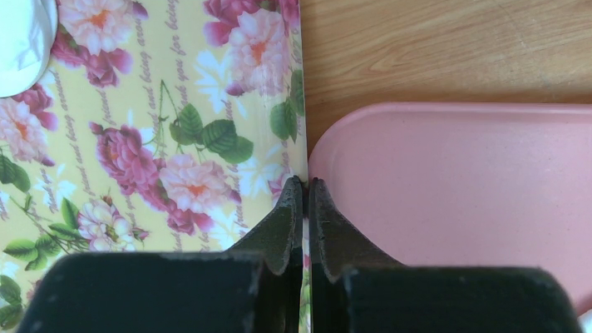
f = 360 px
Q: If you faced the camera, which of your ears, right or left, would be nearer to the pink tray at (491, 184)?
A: left
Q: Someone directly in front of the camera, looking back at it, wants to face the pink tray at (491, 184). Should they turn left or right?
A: left
